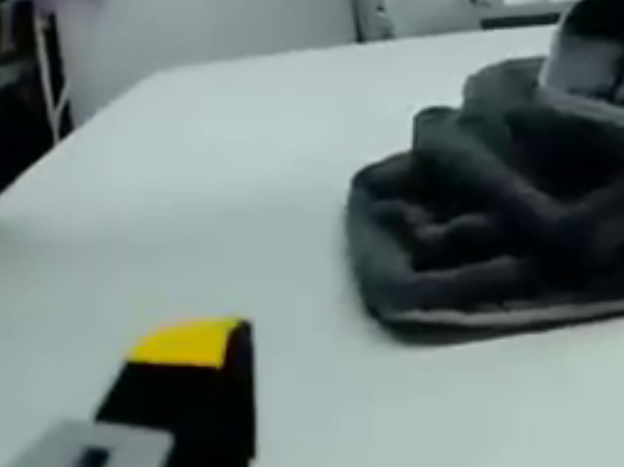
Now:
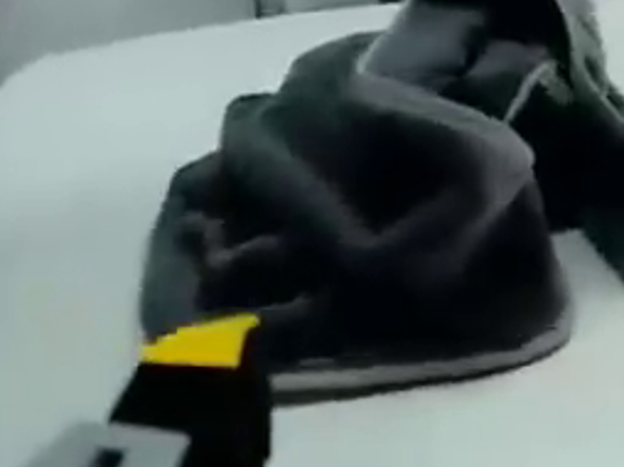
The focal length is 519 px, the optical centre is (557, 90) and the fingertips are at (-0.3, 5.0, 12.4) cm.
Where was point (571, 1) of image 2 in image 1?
out of view
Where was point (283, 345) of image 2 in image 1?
[495, 291]
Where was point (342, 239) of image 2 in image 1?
[538, 214]
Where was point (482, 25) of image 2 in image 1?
[623, 55]
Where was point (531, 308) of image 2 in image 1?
out of view
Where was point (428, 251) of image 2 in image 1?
[605, 221]
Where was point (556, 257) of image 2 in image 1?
out of view
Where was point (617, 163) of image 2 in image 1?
out of view
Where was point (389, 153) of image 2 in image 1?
[575, 149]
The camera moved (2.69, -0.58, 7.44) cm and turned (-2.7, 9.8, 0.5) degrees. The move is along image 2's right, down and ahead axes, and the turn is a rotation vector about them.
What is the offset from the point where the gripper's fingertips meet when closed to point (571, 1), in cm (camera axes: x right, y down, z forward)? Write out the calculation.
In image 1: out of view, so can't triangulate
Estimated depth ≈ 27.3 cm
Right of the camera = (x - centre x) * depth / focal length = (571 - 557) * 27.3 / 519 = 0.7 cm
Down from the camera = (y - centre y) * depth / focal length = (1 - 90) * 27.3 / 519 = -4.7 cm
Offset = (right, down, depth) - fingertips = (0.7, -4.7, 27.3) - (-0.3, 5.0, 12.4) = (1.0, -9.7, 14.9) cm
If I closed now, would that point be between the fingertips? no
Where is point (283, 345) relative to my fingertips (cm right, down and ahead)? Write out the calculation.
In image 1: (495, 291)
Lens distortion: too large to triangulate
Estimated depth ≈ 14.9 cm
Right of the camera ≈ -9.7 cm
Down from the camera ≈ 9.0 cm
Offset = (right, down, depth) - fingertips = (-9.7, 9.0, 14.9) - (-0.3, 5.0, 12.4) = (-9.4, 4.0, 2.5) cm
If I closed now, would that point be between the fingertips? no
